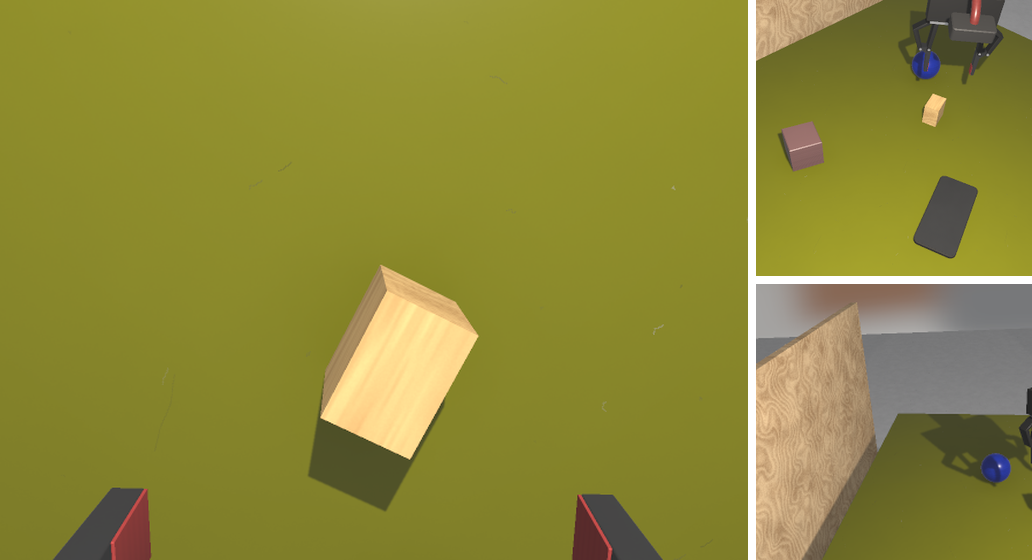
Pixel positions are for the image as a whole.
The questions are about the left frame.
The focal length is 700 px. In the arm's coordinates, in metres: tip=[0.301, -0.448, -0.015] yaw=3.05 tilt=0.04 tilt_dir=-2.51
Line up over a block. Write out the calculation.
Block: pixel (395, 362)
Where the gripper would land: (358, 389)
Error right in the picture ~ 0.010 m
Error up in the picture ~ 0.009 m
Picture right, in the arm's axes = (cos(yaw), sin(yaw)) = (cos(3.05), sin(3.05)) = (-0.996, 0.091)
Picture up, in the arm's axes = (-sin(yaw), cos(yaw)) = (-0.091, -0.996)
Move = error right * picture right + error up * picture up = 0.010 * (-0.996, 0.091) + 0.009 * (-0.091, -0.996) = (-0.011, -0.008) m
Target = tip + move = (0.301, -0.448) + (-0.011, -0.008) = (0.290, -0.456) m
Length of the move = sqrt((-0.011)**2 + (-0.008)**2) = 0.014 m
Lined up already (within 0.02 m)? 0.014 < 0.02, so yes
